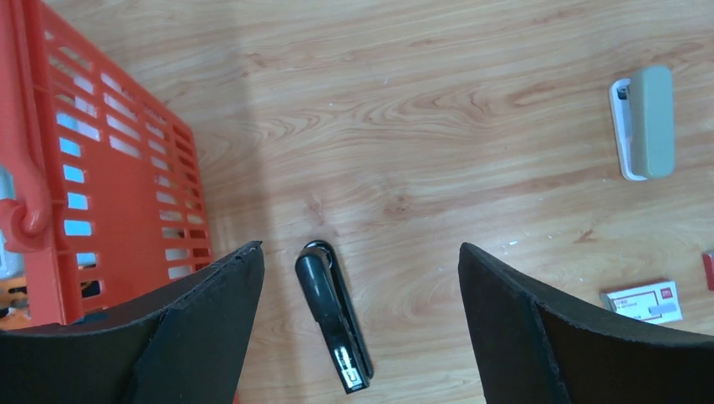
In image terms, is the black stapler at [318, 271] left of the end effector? yes
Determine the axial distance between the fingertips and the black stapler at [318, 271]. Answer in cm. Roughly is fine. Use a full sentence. Moving straight along its axis, the tool tip reaches the level of the black stapler at [318, 271] after 8 centimetres.
